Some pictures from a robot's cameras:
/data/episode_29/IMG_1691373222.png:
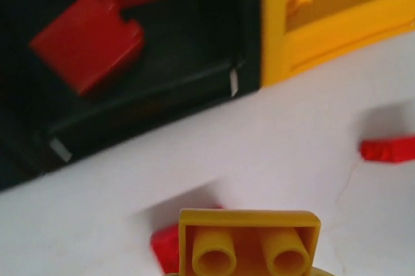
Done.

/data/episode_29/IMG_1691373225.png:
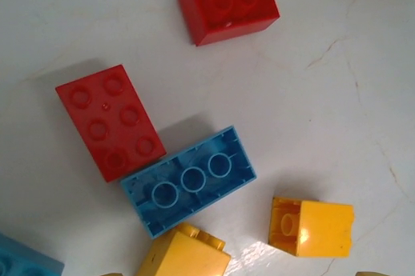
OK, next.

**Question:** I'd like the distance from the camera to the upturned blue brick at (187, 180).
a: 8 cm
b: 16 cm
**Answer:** b

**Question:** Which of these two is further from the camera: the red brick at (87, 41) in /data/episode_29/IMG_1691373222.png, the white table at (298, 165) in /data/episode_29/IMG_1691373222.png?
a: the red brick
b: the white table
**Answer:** b

